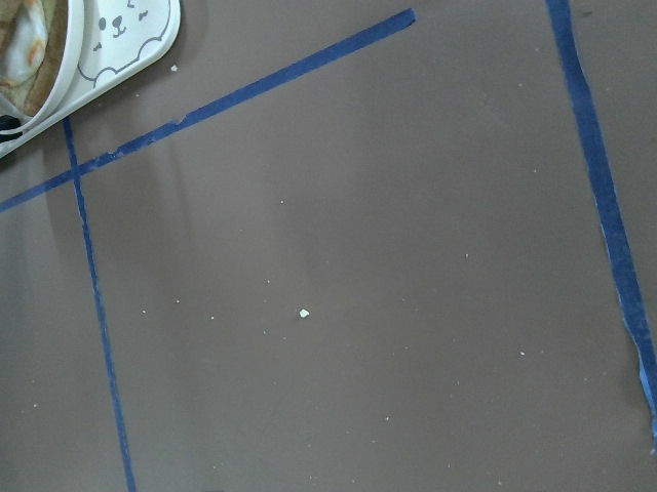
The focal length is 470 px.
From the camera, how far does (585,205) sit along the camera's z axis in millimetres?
244

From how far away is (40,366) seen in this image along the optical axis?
0.464 m

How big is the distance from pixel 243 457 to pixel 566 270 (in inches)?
10.20

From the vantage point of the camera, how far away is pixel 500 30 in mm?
259

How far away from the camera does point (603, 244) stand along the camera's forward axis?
0.790ft

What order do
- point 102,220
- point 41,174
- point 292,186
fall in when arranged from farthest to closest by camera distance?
point 41,174 → point 102,220 → point 292,186

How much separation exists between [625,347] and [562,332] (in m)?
0.029

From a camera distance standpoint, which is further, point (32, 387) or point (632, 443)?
point (32, 387)

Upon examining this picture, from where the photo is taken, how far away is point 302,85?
31.7cm

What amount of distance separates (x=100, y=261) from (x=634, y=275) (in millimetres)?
398

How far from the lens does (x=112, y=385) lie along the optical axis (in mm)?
417

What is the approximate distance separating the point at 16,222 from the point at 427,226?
1.366ft

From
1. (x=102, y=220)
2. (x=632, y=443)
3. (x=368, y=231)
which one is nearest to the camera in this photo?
(x=632, y=443)

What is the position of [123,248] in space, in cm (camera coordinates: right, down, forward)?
(-17.5, 0.3, 40.3)

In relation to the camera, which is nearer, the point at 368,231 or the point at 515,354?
the point at 515,354

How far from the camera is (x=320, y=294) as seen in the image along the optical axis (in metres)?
0.317

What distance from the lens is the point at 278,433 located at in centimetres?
33.7

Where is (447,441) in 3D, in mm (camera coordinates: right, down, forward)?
(70, 117, 282)

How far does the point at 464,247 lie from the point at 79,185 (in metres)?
0.344

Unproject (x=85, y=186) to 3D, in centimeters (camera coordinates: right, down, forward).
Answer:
(-21.7, -5.2, 42.2)

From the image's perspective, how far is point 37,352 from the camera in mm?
466

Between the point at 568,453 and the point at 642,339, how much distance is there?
0.072 meters

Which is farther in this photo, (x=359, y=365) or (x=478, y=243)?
(x=359, y=365)
